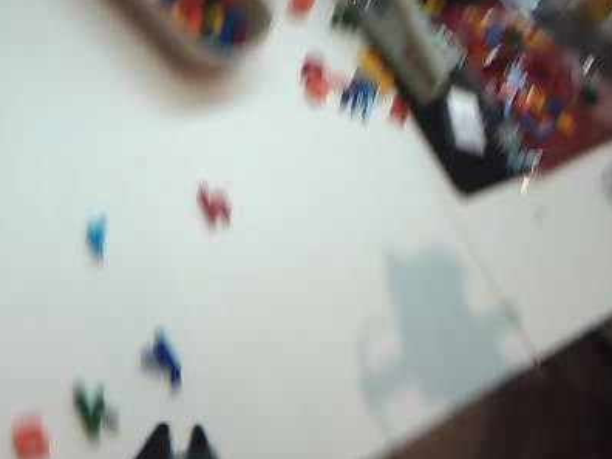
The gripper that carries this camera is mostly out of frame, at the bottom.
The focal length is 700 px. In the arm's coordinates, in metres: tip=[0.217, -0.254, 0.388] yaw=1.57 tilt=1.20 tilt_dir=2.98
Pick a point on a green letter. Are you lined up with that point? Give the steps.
Green letter: at (95, 408)
Spot straight below the gripper: below the image
Gap right in the image ≈ 0.061 m
Gap up in the image ≈ 0.128 m
Image right, in the arm's axes = (cos(yaw), sin(yaw)) = (cos(1.57), sin(1.57)) = (0.001, 1.000)
Image up, in the arm's axes = (-sin(yaw), cos(yaw)) = (-1.000, 0.001)
Move = gap right × image right + gap up × image up = 0.061 × (0.001, 1.000) + 0.128 × (-1.000, 0.001) = (-0.128, 0.061) m
New position = tip + move = (0.217, -0.254) + (-0.128, 0.061) = (0.089, -0.193) m
Length of the move = √((-0.128)² + 0.061²) = 0.142 m
Lined up (within 0.02 m)? 0.142 ≥ 0.02, so no
